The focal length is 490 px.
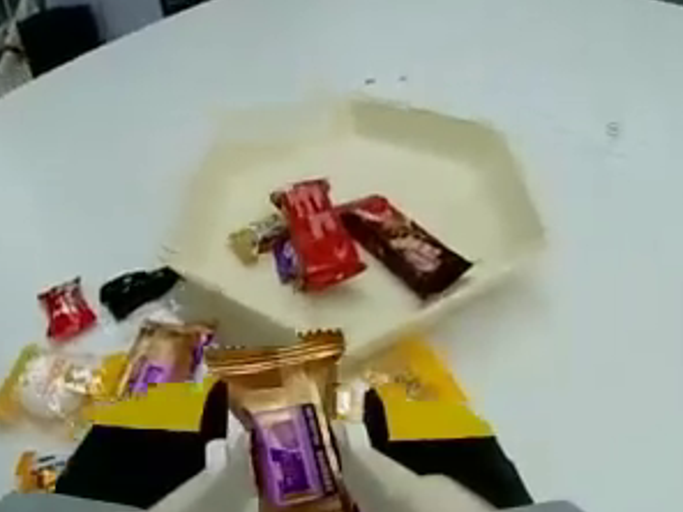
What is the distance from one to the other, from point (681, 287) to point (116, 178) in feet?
1.330

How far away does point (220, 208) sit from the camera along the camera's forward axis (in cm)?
30.0

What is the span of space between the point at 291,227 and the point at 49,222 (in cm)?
19.9

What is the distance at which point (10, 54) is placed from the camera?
8.632 feet

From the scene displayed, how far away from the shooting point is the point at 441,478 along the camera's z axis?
0.076 m

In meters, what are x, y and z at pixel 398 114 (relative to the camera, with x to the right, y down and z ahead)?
(0.042, -0.100, 0.337)

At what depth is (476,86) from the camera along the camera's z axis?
431 mm

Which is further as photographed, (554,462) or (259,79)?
(259,79)

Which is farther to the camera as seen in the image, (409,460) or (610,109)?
(610,109)

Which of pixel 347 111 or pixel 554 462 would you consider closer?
pixel 554 462

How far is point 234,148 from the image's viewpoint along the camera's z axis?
0.323 metres

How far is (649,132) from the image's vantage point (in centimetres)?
35.1

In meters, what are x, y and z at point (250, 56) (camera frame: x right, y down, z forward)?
(-0.107, -0.236, 0.538)

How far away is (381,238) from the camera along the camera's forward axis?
0.845ft

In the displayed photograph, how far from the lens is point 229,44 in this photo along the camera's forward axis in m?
0.580

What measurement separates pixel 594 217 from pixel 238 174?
0.239 m

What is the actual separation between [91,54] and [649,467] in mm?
801
